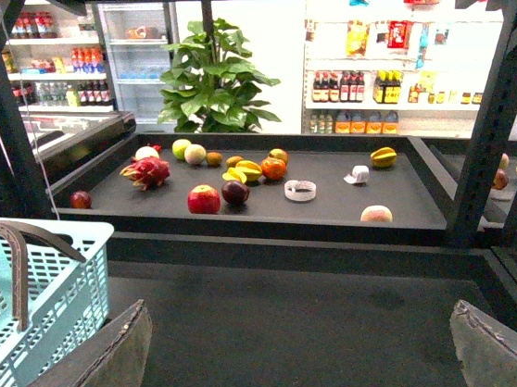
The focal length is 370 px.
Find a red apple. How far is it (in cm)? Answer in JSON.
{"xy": [203, 196], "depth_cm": 100.6}
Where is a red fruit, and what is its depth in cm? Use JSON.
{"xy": [147, 171], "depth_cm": 115.2}
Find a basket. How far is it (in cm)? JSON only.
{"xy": [65, 301], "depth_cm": 52.4}
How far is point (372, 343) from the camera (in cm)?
64.2
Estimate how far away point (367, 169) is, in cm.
118.5
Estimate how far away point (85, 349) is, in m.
0.075
